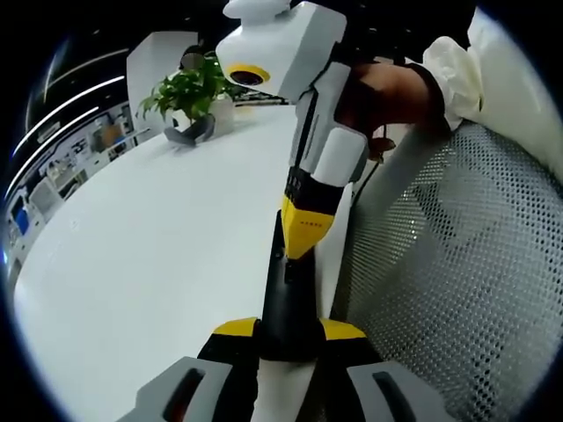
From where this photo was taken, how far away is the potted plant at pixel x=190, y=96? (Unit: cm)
Around 42.3 centimeters.
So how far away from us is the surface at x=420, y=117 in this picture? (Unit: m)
Maybe 0.103 meters.
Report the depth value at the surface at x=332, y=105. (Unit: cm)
I'd estimate 7.5 centimeters.
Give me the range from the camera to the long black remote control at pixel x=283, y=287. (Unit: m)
I'd say 0.121 meters.
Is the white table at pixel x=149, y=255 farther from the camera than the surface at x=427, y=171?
yes
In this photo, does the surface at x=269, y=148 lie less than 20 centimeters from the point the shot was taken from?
no
